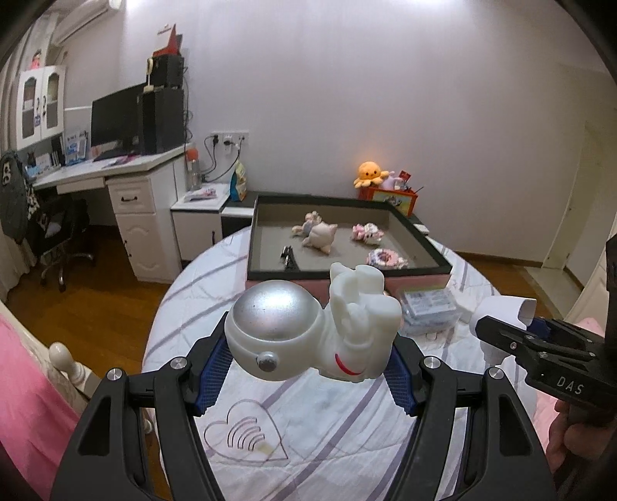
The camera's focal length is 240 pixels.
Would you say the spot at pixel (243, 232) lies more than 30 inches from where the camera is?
nope
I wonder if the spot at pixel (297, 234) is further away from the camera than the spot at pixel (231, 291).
yep
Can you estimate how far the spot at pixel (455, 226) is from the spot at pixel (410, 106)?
Roughly 40.1 inches.
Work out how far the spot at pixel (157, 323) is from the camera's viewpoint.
I'd say 9.4 inches.
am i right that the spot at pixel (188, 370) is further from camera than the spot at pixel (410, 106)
nope
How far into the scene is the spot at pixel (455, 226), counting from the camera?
Roughly 64.7 inches from the viewpoint.
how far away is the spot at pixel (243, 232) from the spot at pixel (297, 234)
It's about 4.0 inches.
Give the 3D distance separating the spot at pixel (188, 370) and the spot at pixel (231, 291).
That's roughly 9.4 inches.
